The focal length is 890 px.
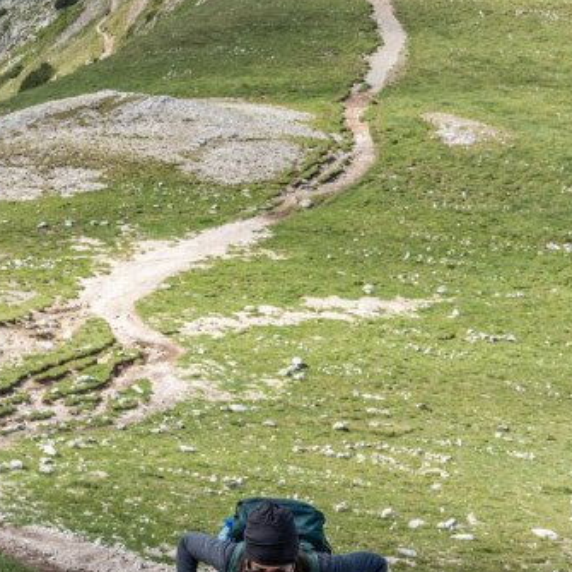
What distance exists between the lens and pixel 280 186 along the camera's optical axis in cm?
5787

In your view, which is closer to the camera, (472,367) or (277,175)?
(472,367)

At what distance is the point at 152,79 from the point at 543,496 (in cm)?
5791

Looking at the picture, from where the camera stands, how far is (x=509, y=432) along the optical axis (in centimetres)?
3048

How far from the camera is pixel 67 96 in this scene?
240 feet

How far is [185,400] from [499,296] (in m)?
18.6

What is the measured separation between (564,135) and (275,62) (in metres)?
27.3

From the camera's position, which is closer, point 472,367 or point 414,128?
point 472,367

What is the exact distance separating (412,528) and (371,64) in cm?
6027

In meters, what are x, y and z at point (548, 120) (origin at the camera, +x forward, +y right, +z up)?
(65.92, 18.81, 11.78)

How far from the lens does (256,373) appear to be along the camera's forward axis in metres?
34.6

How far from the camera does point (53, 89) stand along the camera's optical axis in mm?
78022

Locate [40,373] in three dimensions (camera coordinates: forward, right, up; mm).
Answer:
(33658, -9412, -3339)

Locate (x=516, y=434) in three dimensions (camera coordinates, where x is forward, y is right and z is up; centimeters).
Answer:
(3038, 781, -507)

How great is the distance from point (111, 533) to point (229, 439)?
7800 millimetres

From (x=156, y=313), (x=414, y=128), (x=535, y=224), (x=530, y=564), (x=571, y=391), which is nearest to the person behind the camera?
(x=530, y=564)

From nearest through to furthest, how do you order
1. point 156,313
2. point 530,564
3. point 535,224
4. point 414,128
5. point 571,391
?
point 530,564
point 571,391
point 156,313
point 535,224
point 414,128

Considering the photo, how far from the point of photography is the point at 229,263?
1845 inches

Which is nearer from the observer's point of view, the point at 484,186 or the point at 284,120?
the point at 484,186

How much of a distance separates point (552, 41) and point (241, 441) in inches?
2526

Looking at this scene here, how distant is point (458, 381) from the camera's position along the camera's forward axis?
113 feet

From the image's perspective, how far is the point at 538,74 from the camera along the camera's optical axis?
7450 cm

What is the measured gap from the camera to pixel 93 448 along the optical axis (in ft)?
91.2
